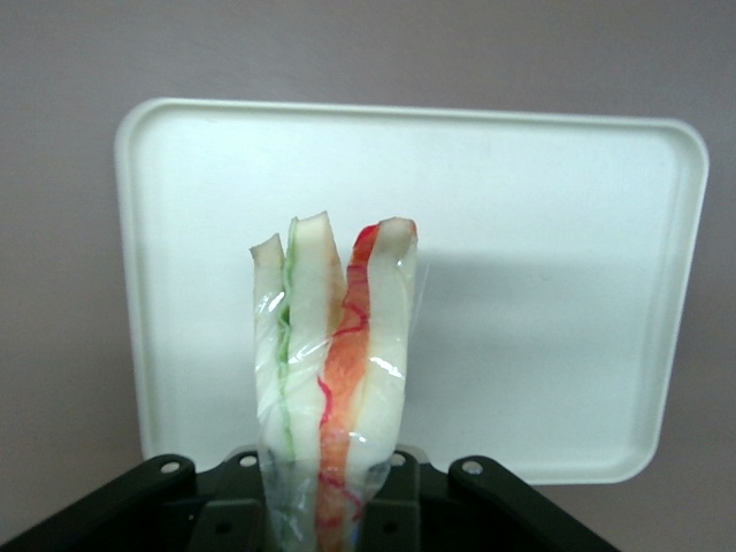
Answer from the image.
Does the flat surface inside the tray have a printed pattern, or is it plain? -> The inside of the tray is plain, with no printed pattern.
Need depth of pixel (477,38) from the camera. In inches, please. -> 11.0in.
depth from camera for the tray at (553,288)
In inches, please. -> 12.4in.
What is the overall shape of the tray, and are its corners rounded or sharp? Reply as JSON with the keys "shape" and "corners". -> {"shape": "rectangle", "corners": "rounded"}
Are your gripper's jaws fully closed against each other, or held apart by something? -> The jaws are held apart, closed around a wrapped item between them.
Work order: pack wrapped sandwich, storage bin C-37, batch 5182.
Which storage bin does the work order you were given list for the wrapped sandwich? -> Bin C-37
